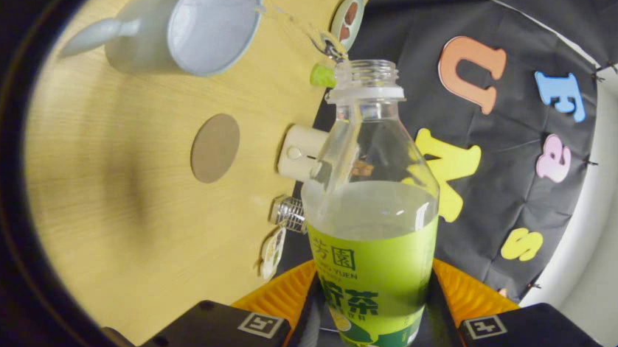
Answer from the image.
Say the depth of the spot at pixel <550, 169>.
roughly 62.5 cm

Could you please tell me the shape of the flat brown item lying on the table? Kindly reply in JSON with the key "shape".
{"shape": "round"}

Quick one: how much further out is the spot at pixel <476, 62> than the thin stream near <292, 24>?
roughly 21.0 cm

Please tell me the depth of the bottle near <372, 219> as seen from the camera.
roughly 8.7 cm

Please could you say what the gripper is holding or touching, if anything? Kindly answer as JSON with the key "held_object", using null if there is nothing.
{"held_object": "clear plastic bottle with a green label"}

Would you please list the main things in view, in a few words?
Bottle, mug, round coaster, table, colourful letters, gripper fingers

